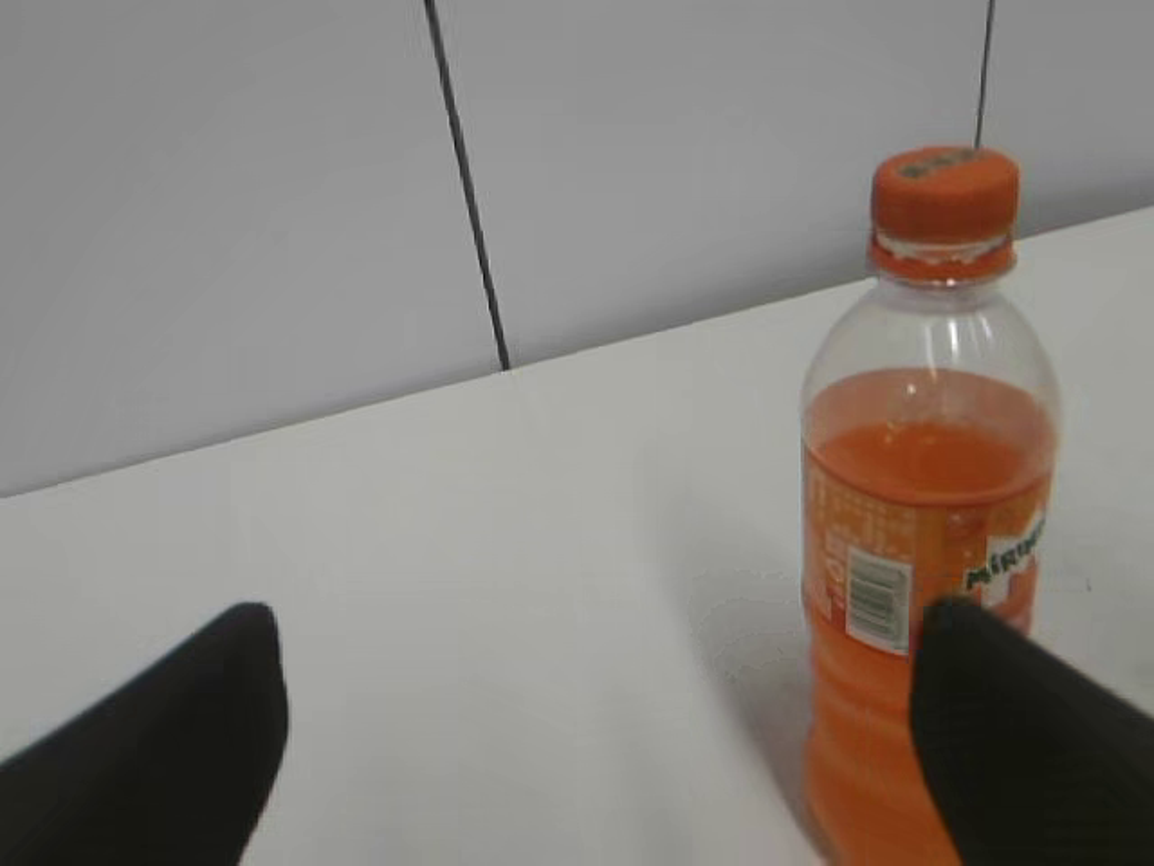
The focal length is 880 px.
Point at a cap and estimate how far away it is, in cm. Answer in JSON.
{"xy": [943, 199], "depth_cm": 18.8}
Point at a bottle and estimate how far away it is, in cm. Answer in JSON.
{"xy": [931, 388], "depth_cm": 20.8}
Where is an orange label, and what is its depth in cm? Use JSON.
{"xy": [884, 558], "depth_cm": 22.2}
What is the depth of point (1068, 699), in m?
0.082
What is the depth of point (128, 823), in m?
0.076
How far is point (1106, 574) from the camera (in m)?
0.377
